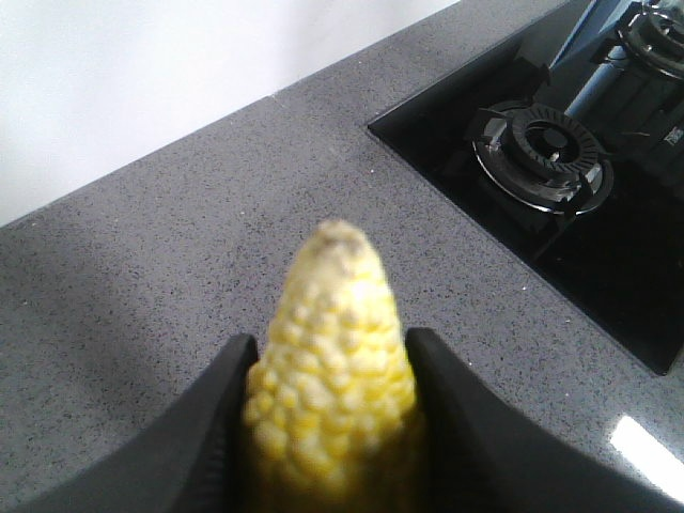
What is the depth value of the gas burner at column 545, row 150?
606 millimeters
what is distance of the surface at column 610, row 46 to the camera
828 millimeters
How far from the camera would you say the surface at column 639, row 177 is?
657 millimeters
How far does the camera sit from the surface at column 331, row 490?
90 millimeters
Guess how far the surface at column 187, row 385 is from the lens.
419 millimeters
